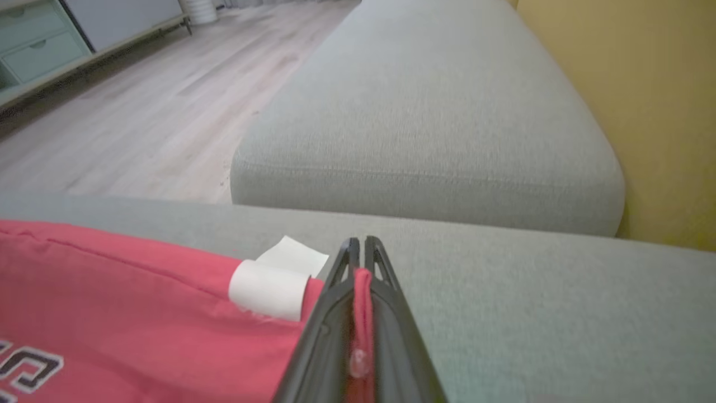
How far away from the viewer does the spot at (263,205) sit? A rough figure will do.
About 397mm.
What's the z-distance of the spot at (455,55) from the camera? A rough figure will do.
It's roughly 500mm from the lens.
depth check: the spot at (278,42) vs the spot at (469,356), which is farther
Looks like the spot at (278,42).
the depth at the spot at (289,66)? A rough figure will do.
Maybe 1565mm.
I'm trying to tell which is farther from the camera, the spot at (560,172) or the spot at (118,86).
The spot at (118,86), it's more distant.
